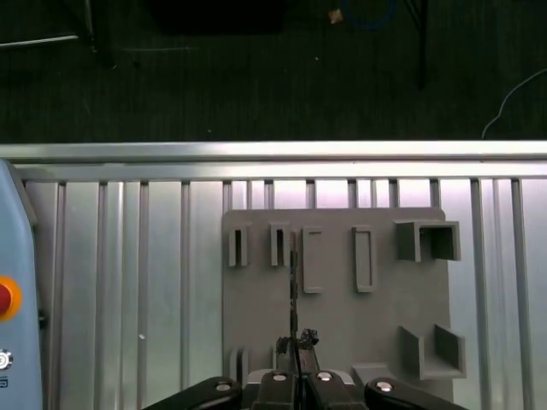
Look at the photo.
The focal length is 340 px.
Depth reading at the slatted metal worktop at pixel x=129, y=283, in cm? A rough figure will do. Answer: 31 centimeters
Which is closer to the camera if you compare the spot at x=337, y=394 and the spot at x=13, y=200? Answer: the spot at x=337, y=394
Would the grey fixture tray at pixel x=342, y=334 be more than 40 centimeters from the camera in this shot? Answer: no
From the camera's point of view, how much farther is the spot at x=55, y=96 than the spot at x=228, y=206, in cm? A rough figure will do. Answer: 84 centimeters
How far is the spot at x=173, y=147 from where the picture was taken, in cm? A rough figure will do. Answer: 32 centimeters
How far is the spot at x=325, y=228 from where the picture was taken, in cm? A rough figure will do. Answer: 31 centimeters
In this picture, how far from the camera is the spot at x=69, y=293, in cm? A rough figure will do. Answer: 31 centimeters
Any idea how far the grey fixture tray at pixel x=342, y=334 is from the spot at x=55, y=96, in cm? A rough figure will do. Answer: 128 centimeters
